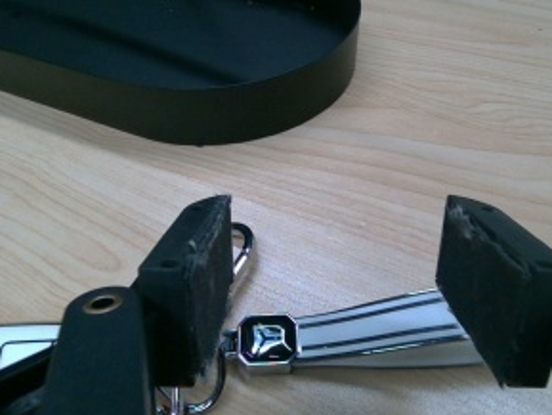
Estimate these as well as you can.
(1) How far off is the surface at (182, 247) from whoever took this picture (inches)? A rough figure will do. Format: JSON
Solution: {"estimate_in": 3}
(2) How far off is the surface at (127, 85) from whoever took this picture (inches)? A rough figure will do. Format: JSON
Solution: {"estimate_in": 7}
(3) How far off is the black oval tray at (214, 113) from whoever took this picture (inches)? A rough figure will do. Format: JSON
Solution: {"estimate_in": 7}
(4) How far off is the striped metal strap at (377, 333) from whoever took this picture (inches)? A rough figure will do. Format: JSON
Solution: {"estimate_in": 5}
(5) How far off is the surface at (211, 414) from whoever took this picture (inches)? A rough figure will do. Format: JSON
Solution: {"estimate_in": 5}
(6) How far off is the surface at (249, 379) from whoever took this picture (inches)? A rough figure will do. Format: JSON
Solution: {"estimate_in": 5}
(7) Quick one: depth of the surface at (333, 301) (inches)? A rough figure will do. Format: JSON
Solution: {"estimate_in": 5}
